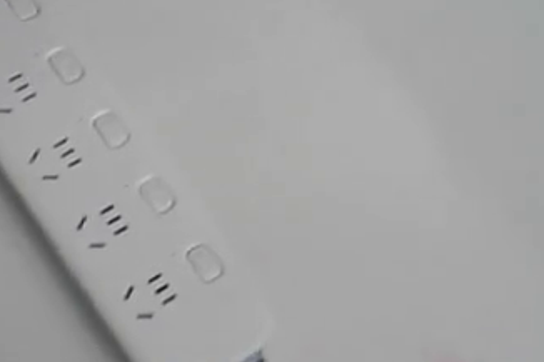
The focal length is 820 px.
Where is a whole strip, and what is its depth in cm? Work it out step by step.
Position in the image: (87, 169)
Edge pixels: (32, 215), (142, 142)
Span in the image = √((142 - 32)² + (215 - 142)²) = 132 px
Physical span ≈ 6.8 cm
Depth = focal length × physical span / span in the image = 820 × 6.8 / 132 = 42.2 cm
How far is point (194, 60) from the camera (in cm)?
46.6
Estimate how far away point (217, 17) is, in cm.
47.7
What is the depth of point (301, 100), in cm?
46.8
